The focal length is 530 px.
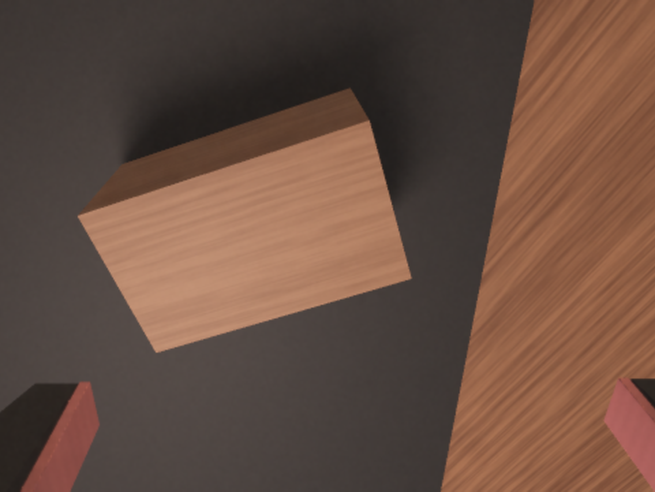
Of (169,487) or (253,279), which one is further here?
(169,487)

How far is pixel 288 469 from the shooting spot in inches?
11.24

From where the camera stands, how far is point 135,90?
0.623ft

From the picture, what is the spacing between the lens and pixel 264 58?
18.8 centimetres

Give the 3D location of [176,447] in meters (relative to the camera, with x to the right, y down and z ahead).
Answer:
(-0.079, 0.105, 0.273)

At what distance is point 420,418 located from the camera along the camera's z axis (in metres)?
0.28

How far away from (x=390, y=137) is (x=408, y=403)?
0.456 feet

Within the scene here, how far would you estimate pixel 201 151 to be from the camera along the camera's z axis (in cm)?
18.1

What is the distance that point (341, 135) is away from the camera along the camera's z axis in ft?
0.50

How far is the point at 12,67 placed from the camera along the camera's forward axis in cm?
18.3

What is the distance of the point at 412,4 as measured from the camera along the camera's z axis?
7.26 inches

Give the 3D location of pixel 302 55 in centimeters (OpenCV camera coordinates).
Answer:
(-0.9, -6.9, 18.9)

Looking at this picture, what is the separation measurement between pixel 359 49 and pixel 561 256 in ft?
0.42

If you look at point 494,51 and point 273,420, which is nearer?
point 494,51

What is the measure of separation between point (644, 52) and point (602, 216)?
6.6 centimetres

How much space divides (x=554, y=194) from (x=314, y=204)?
0.379ft

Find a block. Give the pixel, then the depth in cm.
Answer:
(250,223), 16.3 cm

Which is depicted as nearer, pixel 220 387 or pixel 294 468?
pixel 220 387
